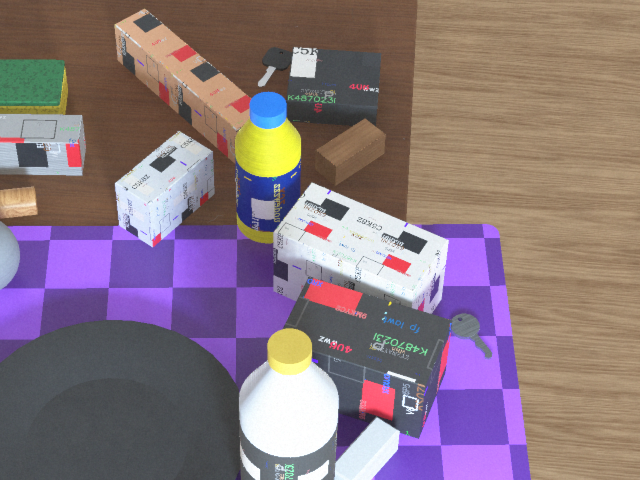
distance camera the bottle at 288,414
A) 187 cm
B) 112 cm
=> B)
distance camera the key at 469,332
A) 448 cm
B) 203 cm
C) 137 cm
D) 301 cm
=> C)
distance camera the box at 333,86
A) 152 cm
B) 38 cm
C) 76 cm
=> A)
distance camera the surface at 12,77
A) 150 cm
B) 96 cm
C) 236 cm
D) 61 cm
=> A)
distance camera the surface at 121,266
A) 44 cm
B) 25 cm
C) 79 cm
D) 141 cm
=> D)
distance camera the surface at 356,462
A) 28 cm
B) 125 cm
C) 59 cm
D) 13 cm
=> B)
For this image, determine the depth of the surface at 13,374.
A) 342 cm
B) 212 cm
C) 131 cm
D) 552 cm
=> C)
